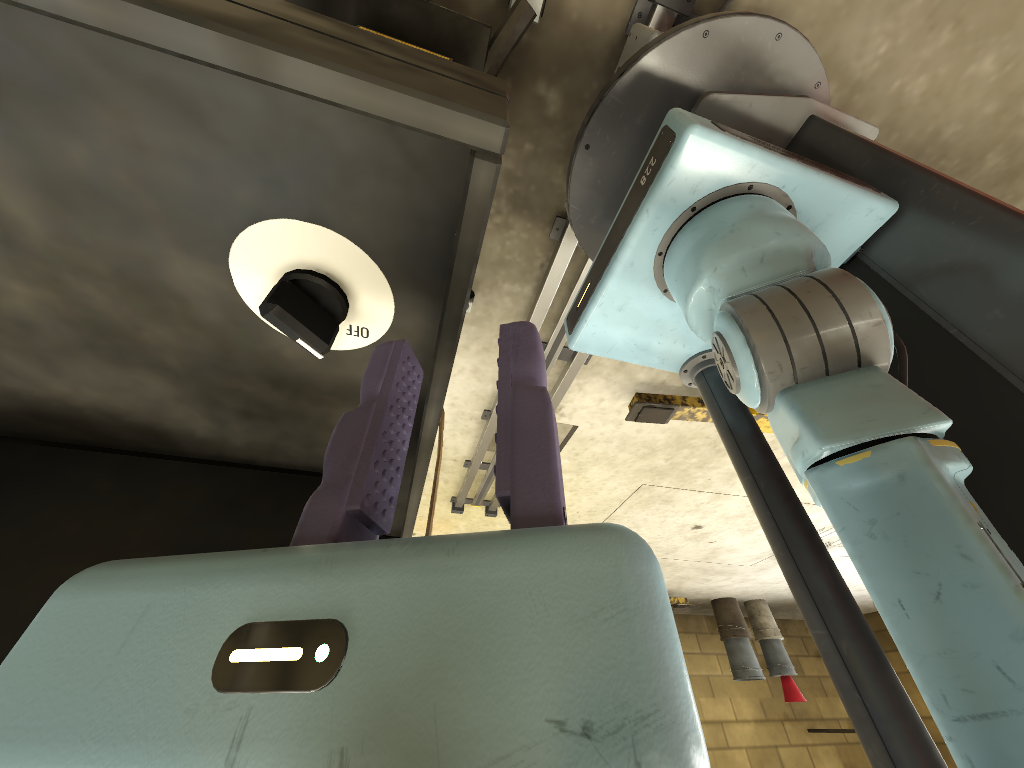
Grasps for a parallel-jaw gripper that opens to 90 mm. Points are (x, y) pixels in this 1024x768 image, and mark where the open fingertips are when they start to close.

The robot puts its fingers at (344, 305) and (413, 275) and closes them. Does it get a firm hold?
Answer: No

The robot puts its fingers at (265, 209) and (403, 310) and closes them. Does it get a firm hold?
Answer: No

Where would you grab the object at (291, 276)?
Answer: [[239, 253], [374, 337]]

